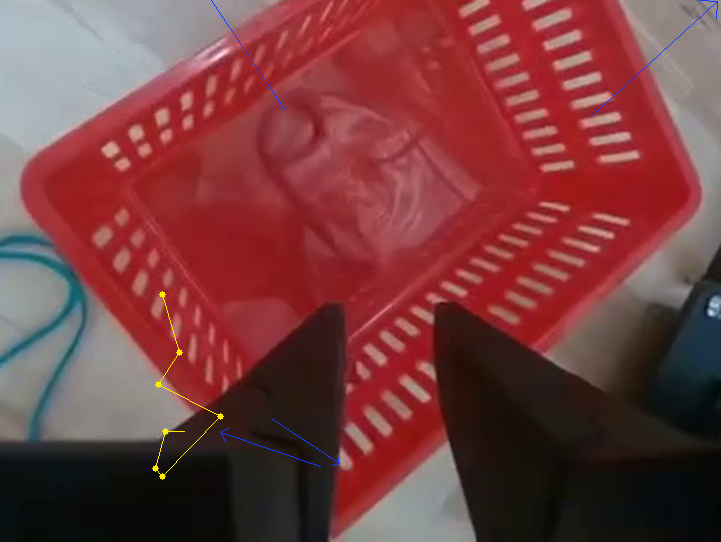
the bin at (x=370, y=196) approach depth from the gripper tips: 9cm
